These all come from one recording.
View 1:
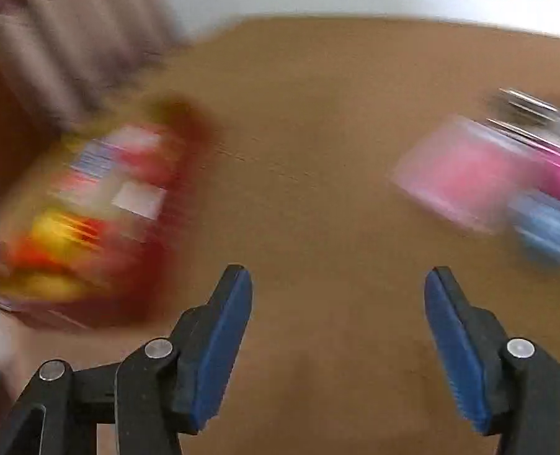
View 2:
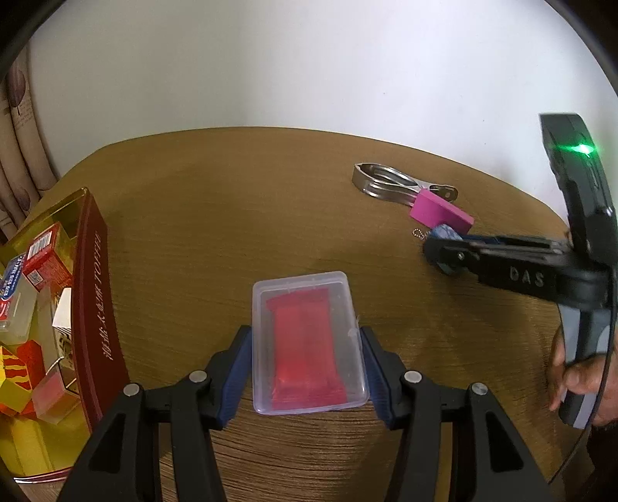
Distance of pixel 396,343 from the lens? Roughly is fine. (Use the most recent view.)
approximately 0.14 m
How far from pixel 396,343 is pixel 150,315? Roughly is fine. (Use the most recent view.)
approximately 0.16 m
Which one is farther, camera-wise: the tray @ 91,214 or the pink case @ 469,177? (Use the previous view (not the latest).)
the tray
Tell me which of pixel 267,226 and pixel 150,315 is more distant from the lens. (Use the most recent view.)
pixel 267,226
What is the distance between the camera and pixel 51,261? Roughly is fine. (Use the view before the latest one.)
approximately 0.31 m
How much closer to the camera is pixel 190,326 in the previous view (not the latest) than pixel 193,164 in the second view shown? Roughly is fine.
0.17 m
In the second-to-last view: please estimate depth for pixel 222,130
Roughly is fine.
approximately 0.38 m
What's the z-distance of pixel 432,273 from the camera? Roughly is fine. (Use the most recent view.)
approximately 0.18 m
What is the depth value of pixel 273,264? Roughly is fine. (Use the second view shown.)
approximately 0.17 m
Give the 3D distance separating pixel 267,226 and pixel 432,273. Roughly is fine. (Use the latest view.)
approximately 0.14 m
